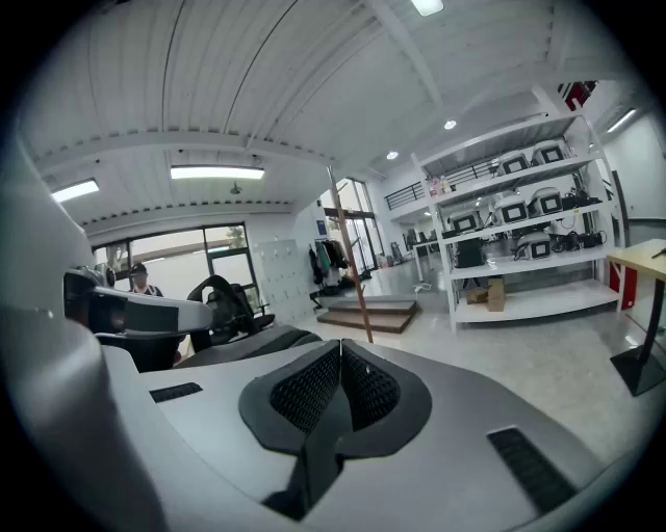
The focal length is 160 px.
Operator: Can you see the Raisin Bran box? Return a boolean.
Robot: False
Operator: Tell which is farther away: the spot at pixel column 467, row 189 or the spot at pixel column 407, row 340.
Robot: The spot at pixel column 407, row 340
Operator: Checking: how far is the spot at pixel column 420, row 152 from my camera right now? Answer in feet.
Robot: 18.2 feet
